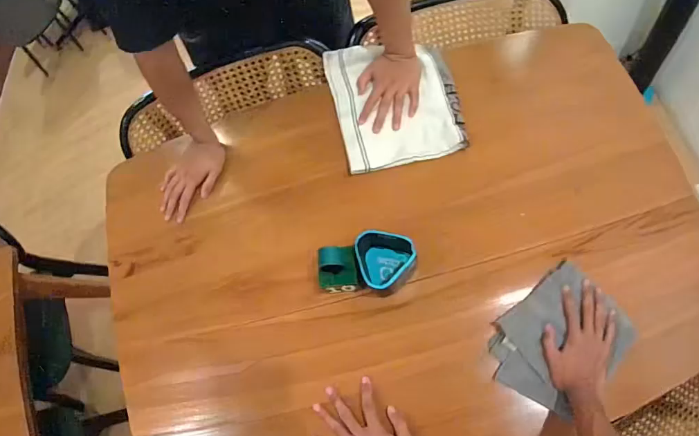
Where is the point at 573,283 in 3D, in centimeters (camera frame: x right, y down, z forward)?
(36.4, 10.6, 62.1)

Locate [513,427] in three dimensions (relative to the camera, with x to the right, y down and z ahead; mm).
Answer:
(251, 325, 568)

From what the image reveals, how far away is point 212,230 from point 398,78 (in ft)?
1.492

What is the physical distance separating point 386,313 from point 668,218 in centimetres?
55.0

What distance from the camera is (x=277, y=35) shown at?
2.814 ft

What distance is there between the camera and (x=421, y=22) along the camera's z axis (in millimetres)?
856

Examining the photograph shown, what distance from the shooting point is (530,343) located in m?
0.601

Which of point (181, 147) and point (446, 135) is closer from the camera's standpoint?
point (446, 135)

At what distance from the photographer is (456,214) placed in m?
0.691

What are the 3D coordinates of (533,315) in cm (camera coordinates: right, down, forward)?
(29.1, 15.5, 61.9)

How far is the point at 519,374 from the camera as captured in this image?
590 millimetres

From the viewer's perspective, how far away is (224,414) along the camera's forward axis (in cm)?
65.5

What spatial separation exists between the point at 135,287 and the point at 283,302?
320mm

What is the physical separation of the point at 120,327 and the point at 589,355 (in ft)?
2.781

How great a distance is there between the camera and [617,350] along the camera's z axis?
1.861 ft

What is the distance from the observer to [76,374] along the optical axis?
1.408 meters

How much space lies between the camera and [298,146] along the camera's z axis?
803 millimetres

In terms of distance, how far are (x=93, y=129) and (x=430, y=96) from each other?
1.946m

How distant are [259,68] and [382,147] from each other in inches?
13.82
